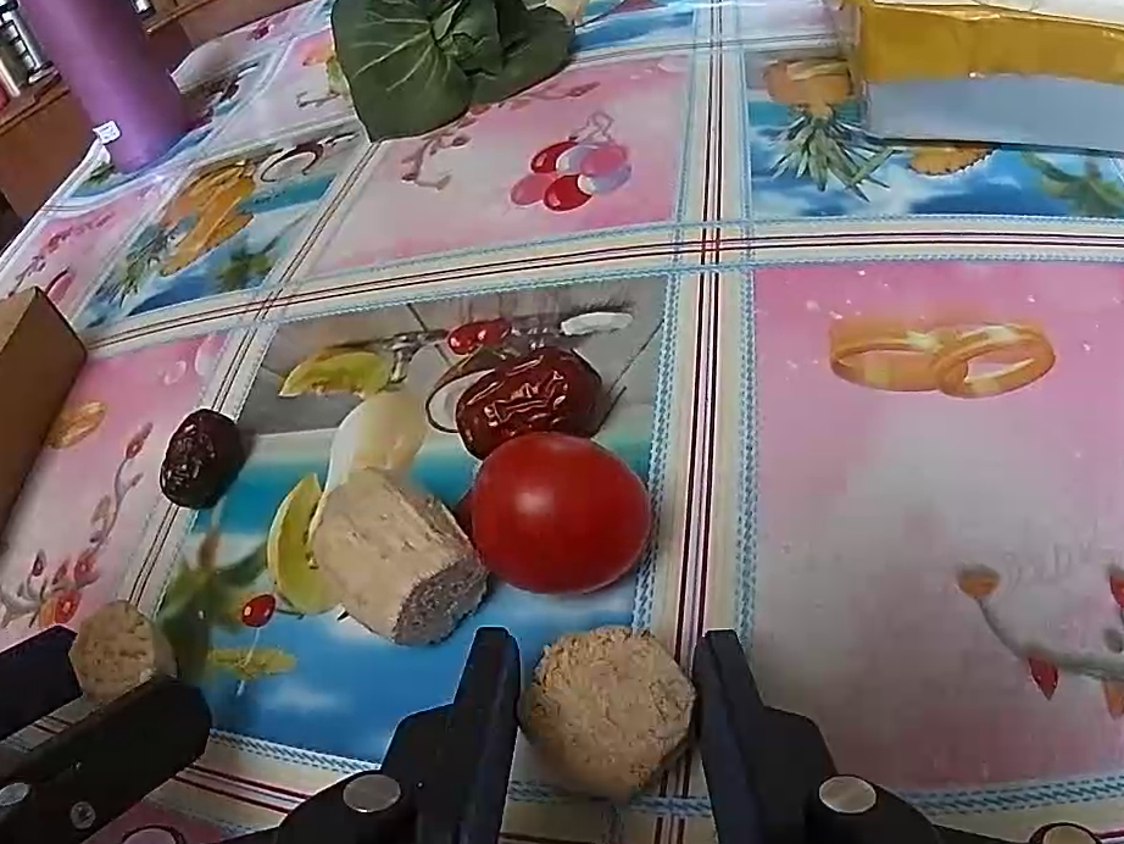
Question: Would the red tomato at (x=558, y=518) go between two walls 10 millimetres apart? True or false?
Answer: false

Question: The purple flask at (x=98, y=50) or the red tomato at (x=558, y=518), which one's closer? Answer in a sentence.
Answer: In the comparison between the red tomato at (x=558, y=518) and the purple flask at (x=98, y=50), the closer to the camera is the red tomato.

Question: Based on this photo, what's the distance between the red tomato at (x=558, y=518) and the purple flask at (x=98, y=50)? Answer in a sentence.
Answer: The estimated distance from the purple flask at (x=98, y=50) to the red tomato at (x=558, y=518) is 443 millimetres.

